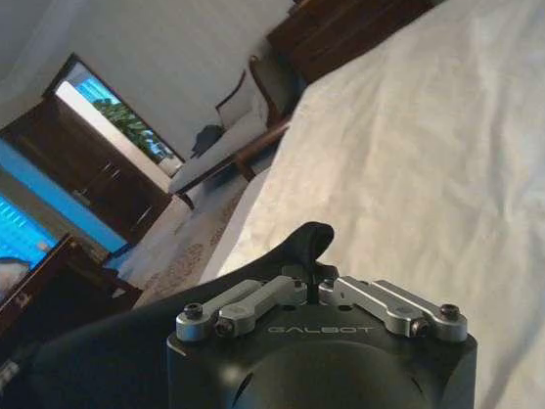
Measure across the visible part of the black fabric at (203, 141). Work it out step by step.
True size ≈ 42.0 cm
Endpoints: (193, 152), (218, 126)
Size in pixels = √((218 - 193)² + (152 - 126)²) = 36 px
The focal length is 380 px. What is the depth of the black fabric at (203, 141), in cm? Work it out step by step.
Depth = focal length × true size / size in pixels = 380 × 42.0 / 36 = 443.3 cm
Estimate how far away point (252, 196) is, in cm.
185.3
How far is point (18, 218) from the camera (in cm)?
432.5
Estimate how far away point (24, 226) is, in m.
4.35
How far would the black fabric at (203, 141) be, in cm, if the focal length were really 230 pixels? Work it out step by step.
Depth = focal length × true size / size in pixels = 230 × 42.0 / 36 = 268.3 cm
